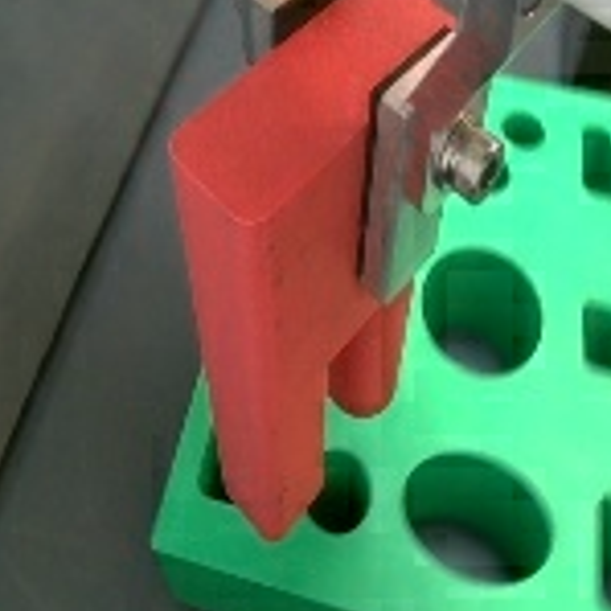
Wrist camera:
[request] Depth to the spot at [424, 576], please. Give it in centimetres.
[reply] Approx. 23.1 centimetres
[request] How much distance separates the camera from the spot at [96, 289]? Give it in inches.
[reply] Approx. 13.9 inches
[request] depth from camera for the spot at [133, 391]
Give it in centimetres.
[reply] Approx. 32.3 centimetres
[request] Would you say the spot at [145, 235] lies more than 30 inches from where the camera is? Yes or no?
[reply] No
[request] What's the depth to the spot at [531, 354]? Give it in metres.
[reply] Approx. 0.289 metres
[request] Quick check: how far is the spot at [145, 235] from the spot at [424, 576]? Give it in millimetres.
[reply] Approx. 219 millimetres
